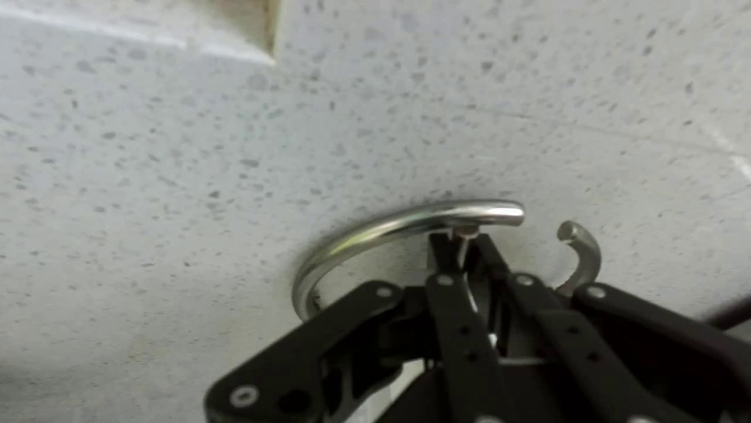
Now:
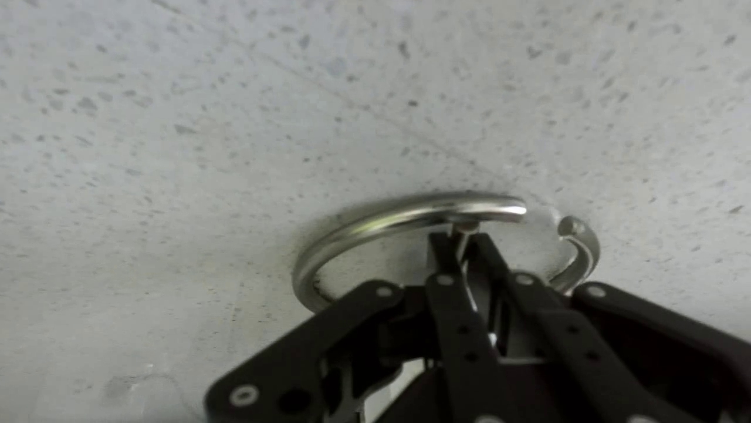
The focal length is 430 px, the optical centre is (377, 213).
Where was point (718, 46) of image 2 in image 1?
out of view
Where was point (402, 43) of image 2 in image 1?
[689, 85]
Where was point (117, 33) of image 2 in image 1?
[485, 143]
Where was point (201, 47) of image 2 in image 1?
[537, 135]
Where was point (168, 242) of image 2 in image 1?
hidden
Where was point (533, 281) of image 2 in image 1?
on the gripper
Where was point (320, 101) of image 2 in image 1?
[612, 144]
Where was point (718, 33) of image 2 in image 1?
out of view
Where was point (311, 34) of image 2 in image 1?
[619, 101]
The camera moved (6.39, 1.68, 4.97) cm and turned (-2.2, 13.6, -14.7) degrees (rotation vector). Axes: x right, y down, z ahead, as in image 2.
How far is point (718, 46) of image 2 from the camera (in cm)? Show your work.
In image 1: out of view, so can't triangulate
Estimated depth ≈ 10.7 cm
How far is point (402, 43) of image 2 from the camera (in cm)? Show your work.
In image 1: (689, 85)
Lens distortion: small
With the camera's turn undone = (689, 85) rotated by (2.2, -13.6, 14.7) degrees = (577, 147)
Disparity in x = 577 − 402 = 175 px
Pixels from centre = 577 − 377 = 200 px
Depth = (focal length × move right − pixels from centre × move ahead) ÷ disparity = (430 × 6.39 − 200 × 4.97) ÷ 175 = (2747.7 − 994) ÷ 175 = 1753.7 ÷ 175 = 10.0 cm
